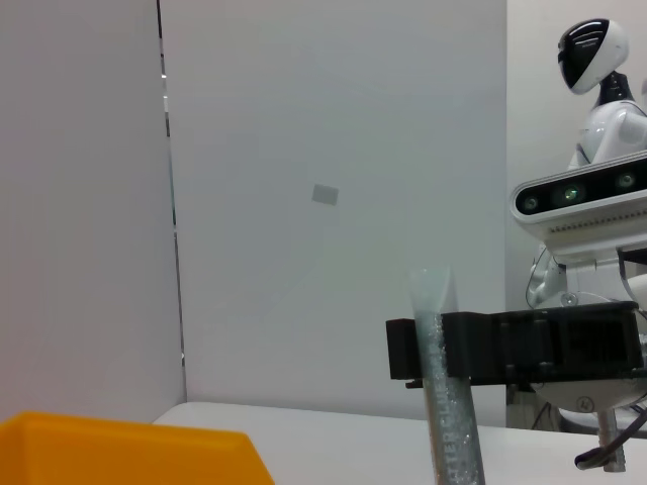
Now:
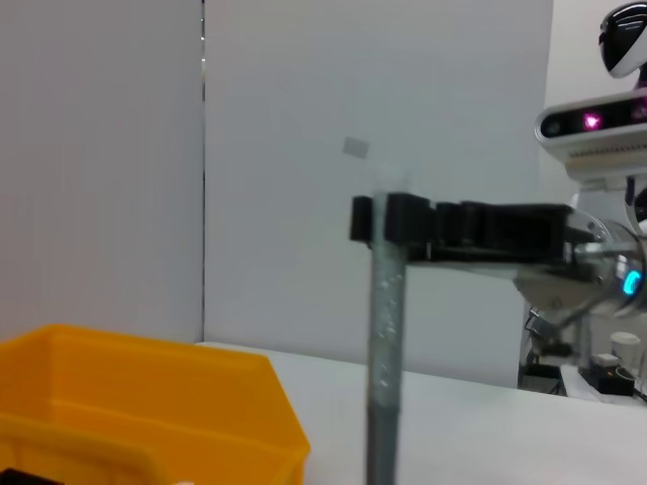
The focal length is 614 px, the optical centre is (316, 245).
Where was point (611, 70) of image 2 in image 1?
[572, 87]
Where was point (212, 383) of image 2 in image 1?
[191, 465]
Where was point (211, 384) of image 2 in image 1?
[190, 466]
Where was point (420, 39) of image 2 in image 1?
[378, 87]
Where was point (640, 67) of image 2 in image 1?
[600, 82]
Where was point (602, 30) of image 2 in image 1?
[560, 49]
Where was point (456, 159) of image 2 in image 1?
[424, 200]
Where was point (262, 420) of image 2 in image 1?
out of view
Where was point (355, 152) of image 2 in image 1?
[324, 199]
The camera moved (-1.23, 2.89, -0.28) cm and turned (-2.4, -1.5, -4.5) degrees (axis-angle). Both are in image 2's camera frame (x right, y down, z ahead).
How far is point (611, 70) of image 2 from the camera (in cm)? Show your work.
In image 1: (572, 87)
Lens distortion: small
With the camera's turn undone = (572, 87) rotated by (2.4, 1.5, 4.5) degrees = (607, 79)
Disparity in y = 79 - 70 = 9 px, too small to triangulate
Depth by eye ≈ 183.2 cm
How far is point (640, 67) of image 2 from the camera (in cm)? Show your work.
In image 1: (600, 82)
Lens distortion: small
With the camera's turn undone = (600, 82) rotated by (2.4, 1.5, 4.5) degrees = (636, 76)
Disparity in y = 76 - 67 = 9 px, too small to triangulate
Depth by eye ≈ 180.1 cm
